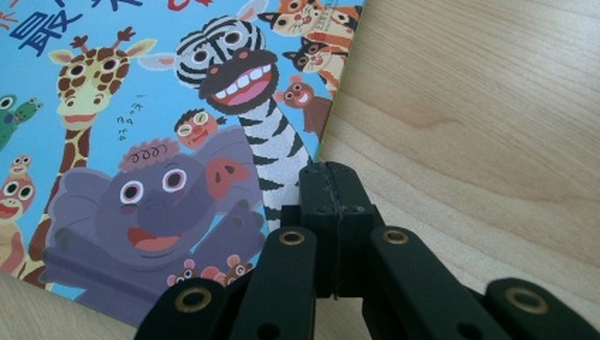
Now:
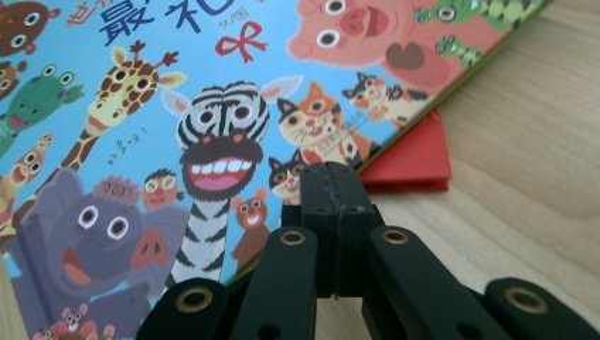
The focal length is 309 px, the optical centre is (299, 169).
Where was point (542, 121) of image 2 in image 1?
[404, 51]
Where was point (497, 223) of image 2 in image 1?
[366, 140]
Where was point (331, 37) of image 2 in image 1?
out of view
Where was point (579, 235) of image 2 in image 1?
[424, 142]
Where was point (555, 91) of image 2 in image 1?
[414, 25]
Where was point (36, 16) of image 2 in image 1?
out of view
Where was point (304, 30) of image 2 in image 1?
out of view
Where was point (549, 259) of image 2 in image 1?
[403, 163]
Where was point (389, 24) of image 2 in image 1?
out of view
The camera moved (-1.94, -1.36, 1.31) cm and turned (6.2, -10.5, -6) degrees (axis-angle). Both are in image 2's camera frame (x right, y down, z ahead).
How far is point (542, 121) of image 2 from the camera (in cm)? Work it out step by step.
Match in image 1: (404, 51)
Lens distortion: small
With the camera's turn undone = (404, 51) rotated by (-6.2, 10.5, 6) degrees = (478, 95)
Parallax in x = 478 - 542 = -64 px
Pixels from centre = 478 - 299 = 179 px
Depth = (focal length * move right - pixels from centre * move ahead) / parallax = (309 * (-1.94) - 179 * 1.31) / (-64) = (-599.46 - 234.49) / (-64) = -833.95 / (-64) = 13.0 cm
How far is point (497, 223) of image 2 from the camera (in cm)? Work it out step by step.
Match in image 1: (366, 140)
Lens distortion: small
With the camera's turn undone = (366, 140) rotated by (-6.2, 10.5, 6) degrees = (429, 183)
Parallax in x = 429 - 497 = -68 px
Pixels from centre = 429 - 299 = 130 px
Depth = (focal length * move right - pixels from centre * move ahead) / parallax = (309 * (-1.94) - 130 * 1.31) / (-68) = (-599.46 - 170.3) / (-68) = -769.76 / (-68) = 11.3 cm
